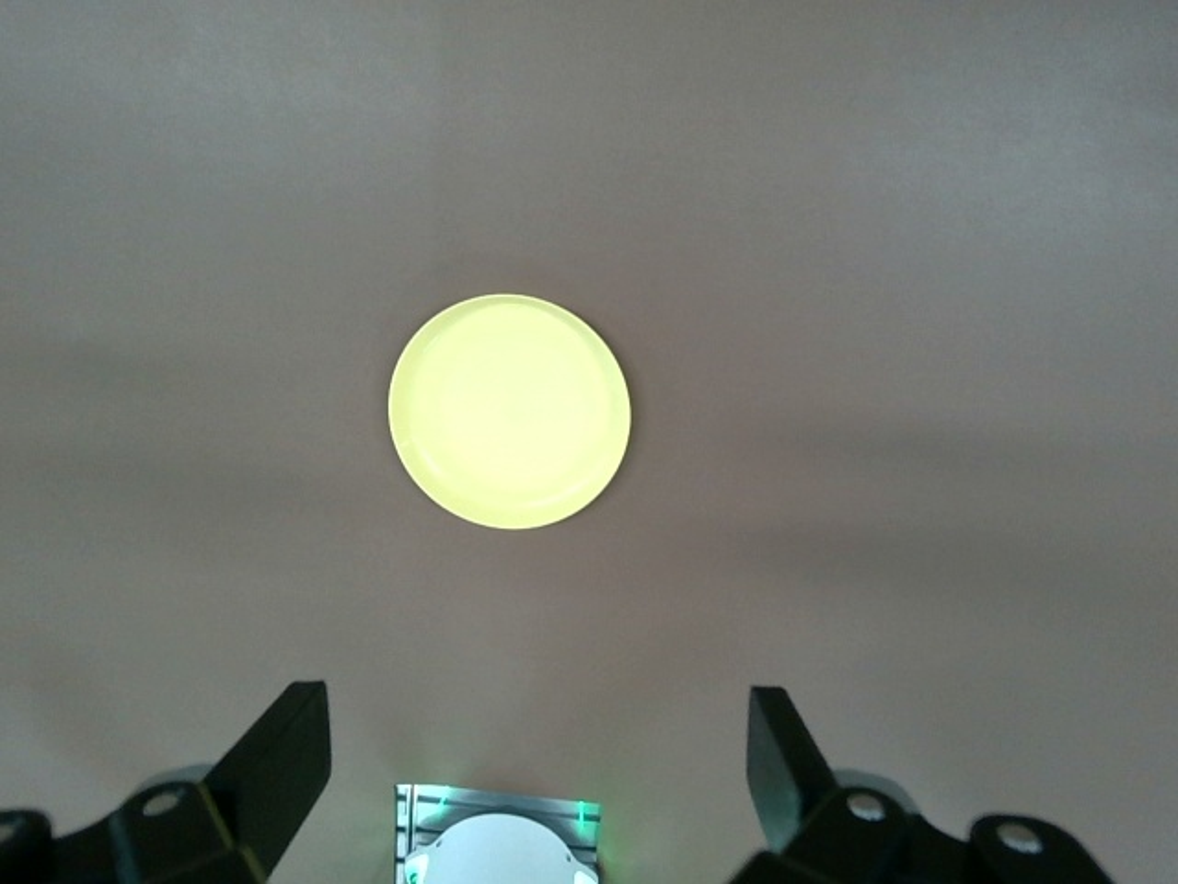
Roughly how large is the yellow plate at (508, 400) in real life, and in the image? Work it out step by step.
Real size ≈ 18.6 cm
Edge pixels: (389, 411), (628, 411)
Apparent size = 628 - 389 = 239 px
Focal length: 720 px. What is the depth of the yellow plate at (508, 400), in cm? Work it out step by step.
Distance = focal length * real size / apparent size = 720 * 18.6 / 239 = 56.0 cm
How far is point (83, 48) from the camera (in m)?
0.499
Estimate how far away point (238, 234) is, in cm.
53.1
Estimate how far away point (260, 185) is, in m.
0.521
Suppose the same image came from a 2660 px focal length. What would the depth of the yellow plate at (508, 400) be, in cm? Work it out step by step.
Distance = focal length * real size / apparent size = 2660 * 18.6 / 239 = 207.0 cm
